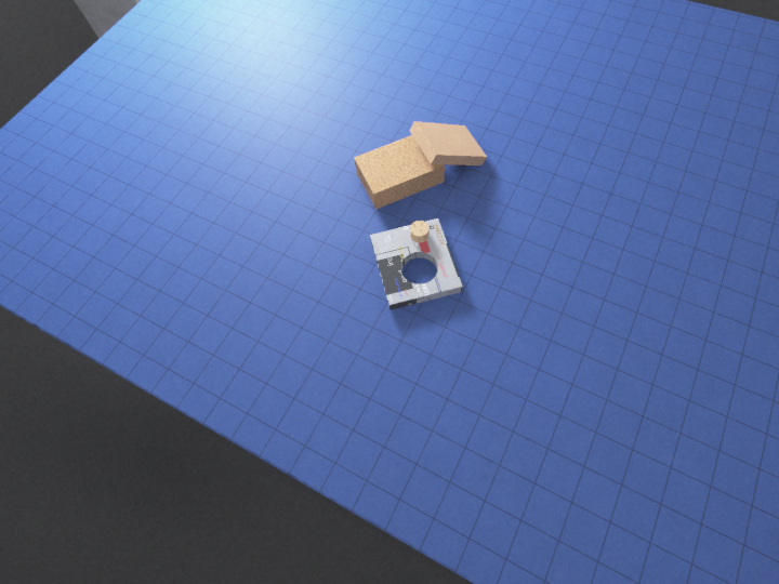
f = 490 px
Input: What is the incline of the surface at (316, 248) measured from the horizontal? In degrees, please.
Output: 0°
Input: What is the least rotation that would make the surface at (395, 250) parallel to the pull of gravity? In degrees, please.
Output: 90°
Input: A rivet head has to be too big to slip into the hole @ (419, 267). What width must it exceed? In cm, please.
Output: 4 centimeters
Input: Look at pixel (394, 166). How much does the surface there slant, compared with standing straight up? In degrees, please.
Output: 90°
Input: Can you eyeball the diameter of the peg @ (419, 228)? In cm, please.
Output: 2 centimeters
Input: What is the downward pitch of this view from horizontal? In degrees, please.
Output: 64°
